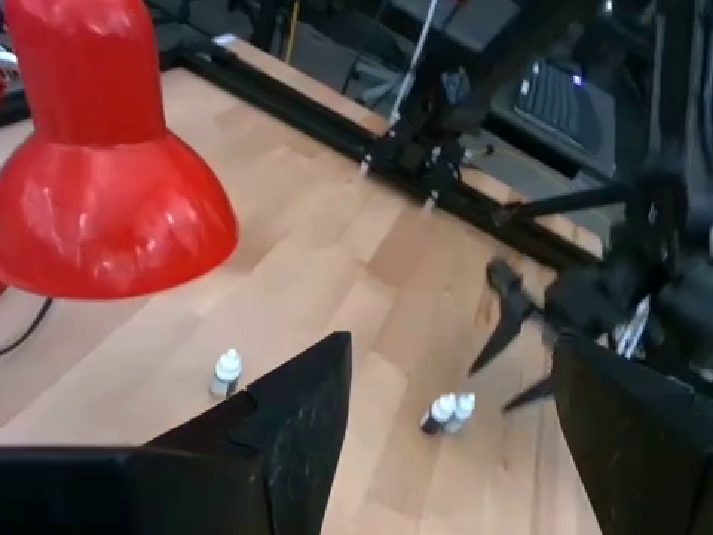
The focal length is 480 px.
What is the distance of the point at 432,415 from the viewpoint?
40.9 cm

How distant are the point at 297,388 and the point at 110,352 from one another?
36.3cm

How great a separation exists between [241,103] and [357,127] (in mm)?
175

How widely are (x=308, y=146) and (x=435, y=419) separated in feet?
1.471

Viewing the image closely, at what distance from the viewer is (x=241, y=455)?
0.058 m

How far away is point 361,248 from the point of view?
0.582m

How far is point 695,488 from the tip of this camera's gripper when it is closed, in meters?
0.057

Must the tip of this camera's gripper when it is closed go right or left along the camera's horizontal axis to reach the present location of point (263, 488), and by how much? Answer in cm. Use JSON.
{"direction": "left", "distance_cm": 3.4}

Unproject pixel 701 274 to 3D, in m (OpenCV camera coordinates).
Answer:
(0.299, 0.006, 0.384)

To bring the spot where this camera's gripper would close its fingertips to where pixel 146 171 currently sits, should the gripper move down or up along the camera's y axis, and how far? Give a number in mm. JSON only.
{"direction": "up", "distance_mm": 66}

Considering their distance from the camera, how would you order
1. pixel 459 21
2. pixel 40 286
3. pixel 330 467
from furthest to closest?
1. pixel 459 21
2. pixel 40 286
3. pixel 330 467

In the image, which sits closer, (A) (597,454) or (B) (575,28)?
(A) (597,454)

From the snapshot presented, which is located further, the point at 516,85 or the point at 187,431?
the point at 516,85

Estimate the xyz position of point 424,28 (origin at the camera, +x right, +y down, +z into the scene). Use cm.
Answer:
(12.9, -45.0, 89.9)

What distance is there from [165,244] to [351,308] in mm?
279

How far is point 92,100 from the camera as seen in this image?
224mm

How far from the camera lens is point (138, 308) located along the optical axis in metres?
0.427

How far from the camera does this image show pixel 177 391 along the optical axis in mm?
384

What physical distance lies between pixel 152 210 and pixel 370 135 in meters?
0.557

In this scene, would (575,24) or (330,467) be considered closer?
(330,467)

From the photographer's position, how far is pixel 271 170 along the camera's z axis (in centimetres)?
63.5

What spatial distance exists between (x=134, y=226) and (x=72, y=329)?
0.665 feet

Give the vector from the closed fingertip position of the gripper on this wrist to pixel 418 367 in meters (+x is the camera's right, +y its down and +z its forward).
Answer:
(0.041, 0.081, 0.371)

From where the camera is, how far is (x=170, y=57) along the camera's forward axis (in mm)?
719

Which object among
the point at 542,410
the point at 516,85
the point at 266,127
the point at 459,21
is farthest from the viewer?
the point at 516,85

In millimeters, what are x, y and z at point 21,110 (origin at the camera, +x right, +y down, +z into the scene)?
(-346, -163, 539)

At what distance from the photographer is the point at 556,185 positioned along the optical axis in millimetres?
936
